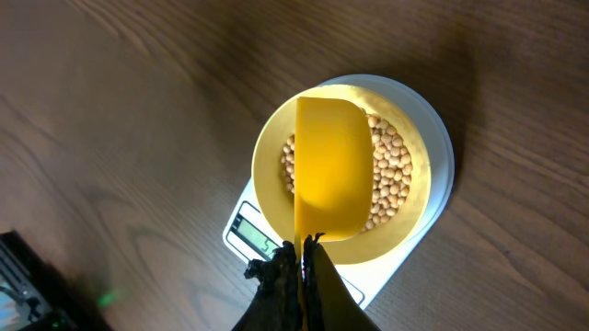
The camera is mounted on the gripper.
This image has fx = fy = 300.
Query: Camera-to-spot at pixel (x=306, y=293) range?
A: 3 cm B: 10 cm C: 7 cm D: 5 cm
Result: C
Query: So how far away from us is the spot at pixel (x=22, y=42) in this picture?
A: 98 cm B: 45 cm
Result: B
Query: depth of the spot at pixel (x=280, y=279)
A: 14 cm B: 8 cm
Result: B
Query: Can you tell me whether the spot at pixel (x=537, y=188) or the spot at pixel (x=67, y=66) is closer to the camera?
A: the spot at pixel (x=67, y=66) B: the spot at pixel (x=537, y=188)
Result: B
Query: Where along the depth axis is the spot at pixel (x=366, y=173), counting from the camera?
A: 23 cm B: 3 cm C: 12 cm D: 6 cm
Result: C
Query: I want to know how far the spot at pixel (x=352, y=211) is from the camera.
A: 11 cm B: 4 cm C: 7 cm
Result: A
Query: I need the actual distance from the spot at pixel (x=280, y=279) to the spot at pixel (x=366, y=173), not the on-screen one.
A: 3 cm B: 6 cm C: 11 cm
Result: B
